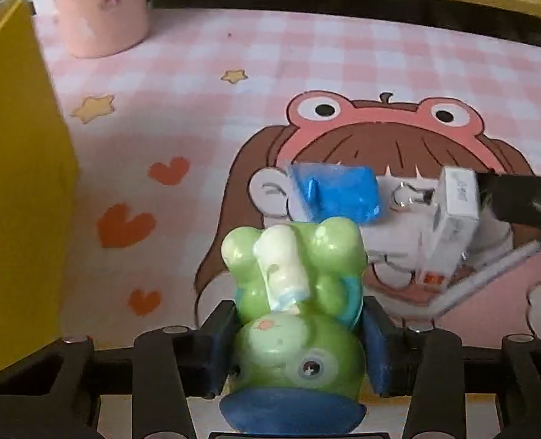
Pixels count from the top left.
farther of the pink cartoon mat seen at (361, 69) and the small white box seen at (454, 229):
The pink cartoon mat.
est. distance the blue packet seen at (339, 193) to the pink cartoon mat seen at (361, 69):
7 inches.
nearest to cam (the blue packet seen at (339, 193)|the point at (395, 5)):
The blue packet seen at (339, 193).
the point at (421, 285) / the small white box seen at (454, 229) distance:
2 inches.
